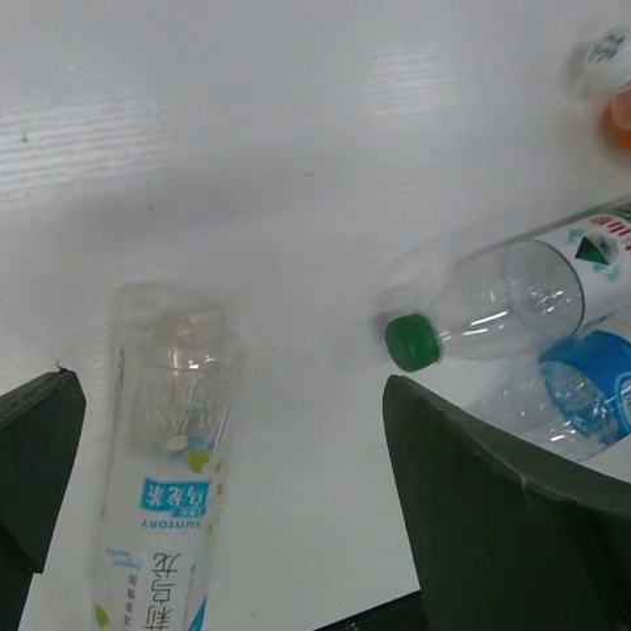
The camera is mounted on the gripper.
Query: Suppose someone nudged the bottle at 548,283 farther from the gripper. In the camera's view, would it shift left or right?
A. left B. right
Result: B. right
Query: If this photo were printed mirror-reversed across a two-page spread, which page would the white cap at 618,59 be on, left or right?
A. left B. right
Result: A. left
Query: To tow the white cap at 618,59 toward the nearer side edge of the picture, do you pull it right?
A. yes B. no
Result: A. yes
